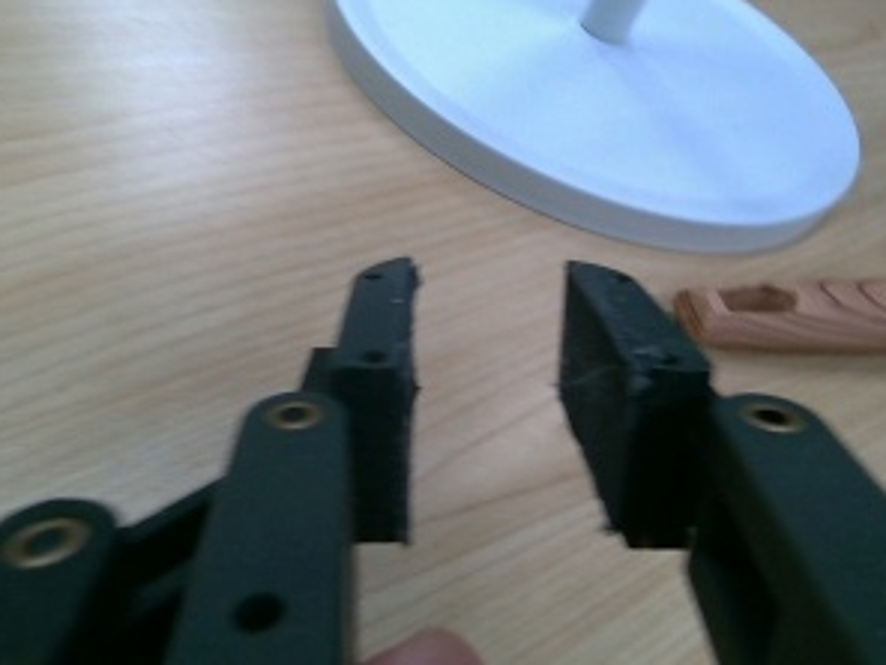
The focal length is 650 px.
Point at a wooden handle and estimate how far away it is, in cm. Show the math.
Pixel: (836, 316)
Endpoints: (866, 283), (866, 348)
Apparent span = 348 - 283 = 65 px
Actual span ≈ 1.8 cm
Depth = focal length * actual span / apparent span = 650 * 1.8 / 65 = 18.0 cm
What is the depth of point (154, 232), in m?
0.149
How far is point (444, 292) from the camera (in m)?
0.161
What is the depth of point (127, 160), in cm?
16.1
